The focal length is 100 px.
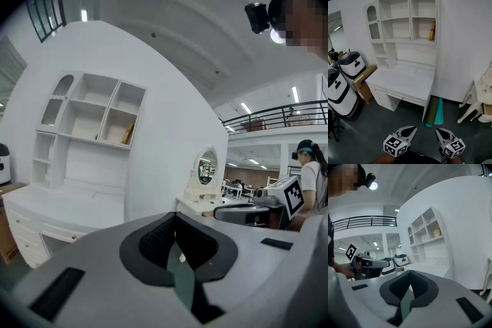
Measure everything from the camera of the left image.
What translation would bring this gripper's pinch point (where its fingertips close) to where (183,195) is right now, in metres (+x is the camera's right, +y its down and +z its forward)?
(0.268, 0.413, 1.278)

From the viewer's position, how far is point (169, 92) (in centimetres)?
119.9

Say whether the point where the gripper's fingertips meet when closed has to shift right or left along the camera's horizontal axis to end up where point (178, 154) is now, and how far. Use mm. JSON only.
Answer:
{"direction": "right", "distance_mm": 186}

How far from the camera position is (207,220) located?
0.075 m

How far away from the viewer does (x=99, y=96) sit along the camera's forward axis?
35.41 inches

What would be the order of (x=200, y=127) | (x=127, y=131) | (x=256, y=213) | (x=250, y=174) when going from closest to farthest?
(x=256, y=213) < (x=127, y=131) < (x=200, y=127) < (x=250, y=174)

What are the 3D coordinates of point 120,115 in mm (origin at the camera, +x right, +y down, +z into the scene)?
(-446, -489, 897)

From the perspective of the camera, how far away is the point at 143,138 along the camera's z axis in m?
1.109

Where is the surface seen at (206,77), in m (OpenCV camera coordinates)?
(1.753, -3.807, 3.120)

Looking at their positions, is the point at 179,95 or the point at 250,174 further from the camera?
the point at 250,174

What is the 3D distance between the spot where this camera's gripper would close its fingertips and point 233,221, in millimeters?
119

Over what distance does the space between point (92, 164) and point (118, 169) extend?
29.5 cm

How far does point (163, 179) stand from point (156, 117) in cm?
79.4

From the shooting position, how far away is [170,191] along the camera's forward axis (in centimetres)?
128.8

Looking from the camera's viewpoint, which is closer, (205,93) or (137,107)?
(137,107)

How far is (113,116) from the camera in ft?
3.035

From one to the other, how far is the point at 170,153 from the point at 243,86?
4.644 meters

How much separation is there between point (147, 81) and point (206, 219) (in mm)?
1556

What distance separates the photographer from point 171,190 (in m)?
1.300

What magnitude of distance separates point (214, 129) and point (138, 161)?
1.440 metres

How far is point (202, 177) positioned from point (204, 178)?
0.191 feet

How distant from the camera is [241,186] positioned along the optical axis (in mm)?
5229

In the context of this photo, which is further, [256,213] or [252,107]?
[252,107]

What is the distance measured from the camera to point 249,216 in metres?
0.120

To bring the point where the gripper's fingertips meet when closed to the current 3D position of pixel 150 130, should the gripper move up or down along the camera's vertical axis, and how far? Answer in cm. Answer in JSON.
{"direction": "up", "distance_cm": 45.9}

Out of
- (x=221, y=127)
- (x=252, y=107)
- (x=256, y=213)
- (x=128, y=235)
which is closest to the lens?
(x=128, y=235)

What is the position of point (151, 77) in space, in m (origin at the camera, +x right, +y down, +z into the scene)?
(-0.200, -1.204, 1.085)
